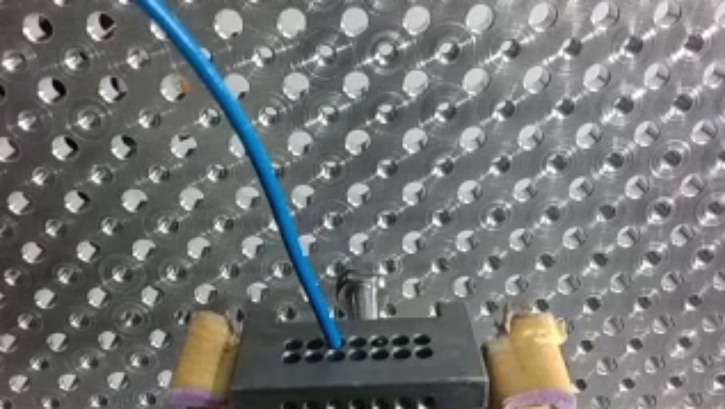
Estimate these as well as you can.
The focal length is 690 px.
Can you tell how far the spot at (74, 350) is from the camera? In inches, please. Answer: 11 inches
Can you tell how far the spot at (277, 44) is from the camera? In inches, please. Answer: 9 inches
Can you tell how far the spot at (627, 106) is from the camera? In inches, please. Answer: 9 inches
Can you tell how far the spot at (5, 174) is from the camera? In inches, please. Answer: 9 inches
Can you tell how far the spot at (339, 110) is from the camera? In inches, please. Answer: 9 inches
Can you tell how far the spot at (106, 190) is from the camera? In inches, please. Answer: 10 inches
